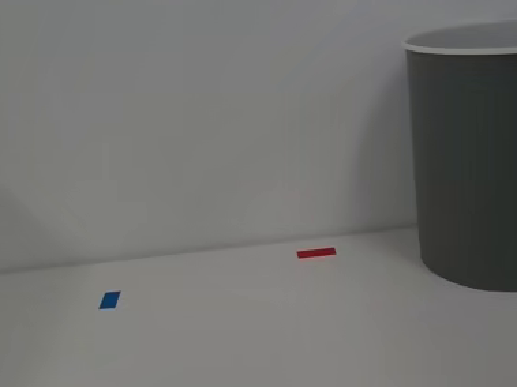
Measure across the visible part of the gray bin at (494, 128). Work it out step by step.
Real size ≈ 28.5 cm
Opposite edges: (489, 23), (506, 291)
Size in the image = √((506 − 489)² + (291 − 23)²) = 269 px
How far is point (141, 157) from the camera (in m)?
0.635
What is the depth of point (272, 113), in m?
0.612
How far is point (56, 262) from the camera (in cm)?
70.3
